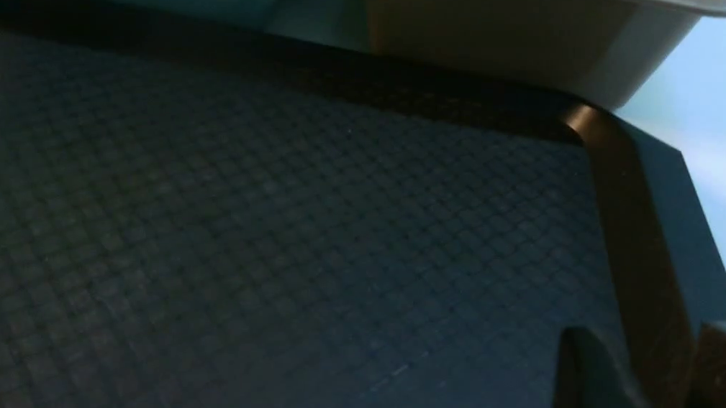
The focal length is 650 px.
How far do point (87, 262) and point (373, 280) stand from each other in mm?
112

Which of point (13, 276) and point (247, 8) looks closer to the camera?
point (13, 276)

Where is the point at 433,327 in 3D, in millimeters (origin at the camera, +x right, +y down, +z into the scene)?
(28, 49, 257)

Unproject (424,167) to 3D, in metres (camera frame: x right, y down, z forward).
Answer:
(0.031, -0.019, 0.328)

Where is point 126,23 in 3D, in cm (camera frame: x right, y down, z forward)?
(-13.4, -10.3, 38.6)

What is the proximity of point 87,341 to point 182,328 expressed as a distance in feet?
0.104

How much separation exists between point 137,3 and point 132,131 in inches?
4.31

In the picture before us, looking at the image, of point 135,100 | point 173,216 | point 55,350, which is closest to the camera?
point 55,350

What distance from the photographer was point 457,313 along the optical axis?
0.263 metres

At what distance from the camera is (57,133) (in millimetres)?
320

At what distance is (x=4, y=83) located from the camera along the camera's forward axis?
1.123 ft

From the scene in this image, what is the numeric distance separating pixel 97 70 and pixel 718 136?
1.186ft

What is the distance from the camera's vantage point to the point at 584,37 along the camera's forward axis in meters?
0.352

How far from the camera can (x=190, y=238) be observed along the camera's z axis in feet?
0.917

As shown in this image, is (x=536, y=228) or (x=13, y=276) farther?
(x=536, y=228)

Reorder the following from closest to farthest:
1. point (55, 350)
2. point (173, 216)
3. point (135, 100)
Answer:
point (55, 350)
point (173, 216)
point (135, 100)

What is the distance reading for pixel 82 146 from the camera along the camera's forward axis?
12.40 inches

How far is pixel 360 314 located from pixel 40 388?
11.1 cm

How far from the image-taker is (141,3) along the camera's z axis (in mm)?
395

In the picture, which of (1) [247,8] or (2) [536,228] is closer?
(2) [536,228]

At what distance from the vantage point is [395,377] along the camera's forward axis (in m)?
0.239

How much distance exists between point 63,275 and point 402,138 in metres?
0.170

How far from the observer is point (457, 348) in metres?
0.250
